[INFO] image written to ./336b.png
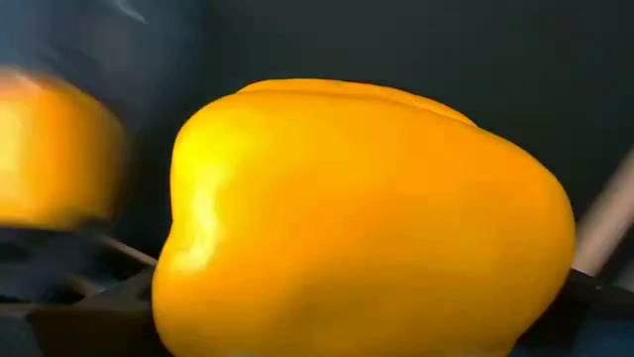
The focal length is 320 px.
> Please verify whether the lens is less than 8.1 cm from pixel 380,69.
no
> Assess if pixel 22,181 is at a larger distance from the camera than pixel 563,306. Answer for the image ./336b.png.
yes
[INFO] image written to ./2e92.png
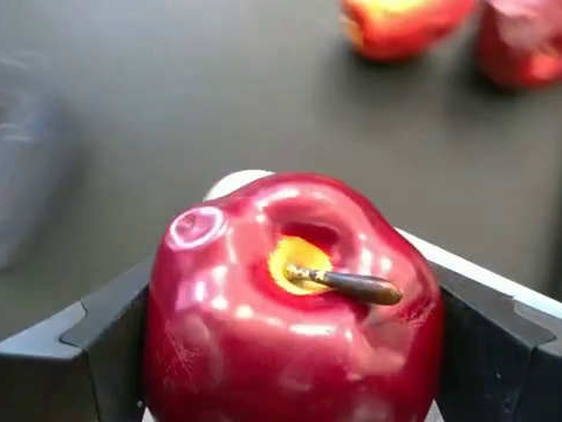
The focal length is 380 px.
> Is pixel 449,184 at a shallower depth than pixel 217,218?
no
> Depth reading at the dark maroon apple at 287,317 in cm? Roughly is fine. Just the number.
7
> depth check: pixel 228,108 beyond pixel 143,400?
yes
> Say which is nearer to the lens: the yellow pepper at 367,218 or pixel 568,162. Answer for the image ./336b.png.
yellow pepper at 367,218
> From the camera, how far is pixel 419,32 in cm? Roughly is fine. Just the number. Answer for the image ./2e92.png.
28
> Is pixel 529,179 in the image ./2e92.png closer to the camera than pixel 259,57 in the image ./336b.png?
no
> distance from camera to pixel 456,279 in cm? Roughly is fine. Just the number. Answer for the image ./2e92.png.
9
